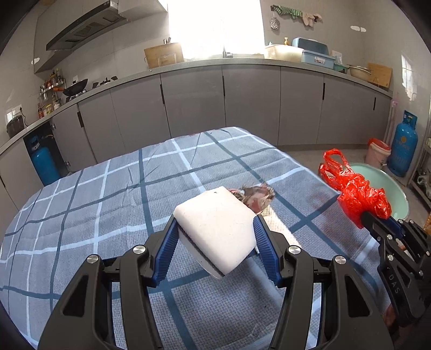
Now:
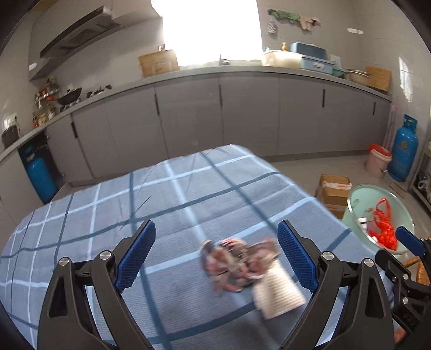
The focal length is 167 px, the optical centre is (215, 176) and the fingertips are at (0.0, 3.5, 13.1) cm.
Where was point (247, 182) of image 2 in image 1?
[247, 154]
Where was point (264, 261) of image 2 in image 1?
[261, 201]
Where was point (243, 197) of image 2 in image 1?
[243, 165]
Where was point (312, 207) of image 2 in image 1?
[305, 174]
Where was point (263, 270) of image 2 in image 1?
[260, 209]
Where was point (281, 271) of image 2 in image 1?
[275, 214]
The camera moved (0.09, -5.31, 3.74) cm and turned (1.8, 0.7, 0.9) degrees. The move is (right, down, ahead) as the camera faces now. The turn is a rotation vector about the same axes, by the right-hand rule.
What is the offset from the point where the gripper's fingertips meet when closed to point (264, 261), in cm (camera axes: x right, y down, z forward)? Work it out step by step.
In image 1: (261, 201)
Lens distortion: too large to triangulate
Depth by eye ≈ 15.1 cm
Right of the camera ≈ 5.1 cm
Down from the camera ≈ 8.8 cm
Offset = (right, down, depth) - fingertips = (5.1, 8.8, 15.1) - (0.0, 3.5, 13.1) = (5.1, 5.3, 2.0) cm
Between the fingers? no
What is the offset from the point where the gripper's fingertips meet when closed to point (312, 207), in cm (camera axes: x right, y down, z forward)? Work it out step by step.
In image 1: (305, 174)
Lens distortion: too large to triangulate
Depth by eye ≈ 26.3 cm
Right of the camera ≈ 17.5 cm
Down from the camera ≈ 5.6 cm
Offset = (right, down, depth) - fingertips = (17.5, 5.6, 26.3) - (0.0, 3.5, 13.1) = (17.5, 2.1, 13.2) cm
Between the fingers? no
